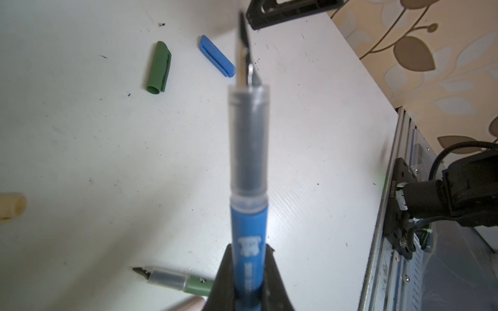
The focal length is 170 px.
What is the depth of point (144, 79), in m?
0.181
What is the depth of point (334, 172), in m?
0.286
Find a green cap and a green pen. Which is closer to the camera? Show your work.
Green cap: pixel (161, 59), depth ≈ 18.6 cm
Green pen: pixel (184, 282), depth ≈ 14.3 cm
Compare the depths: 14.3 < 18.6
Answer: green pen
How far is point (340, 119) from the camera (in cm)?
33.7
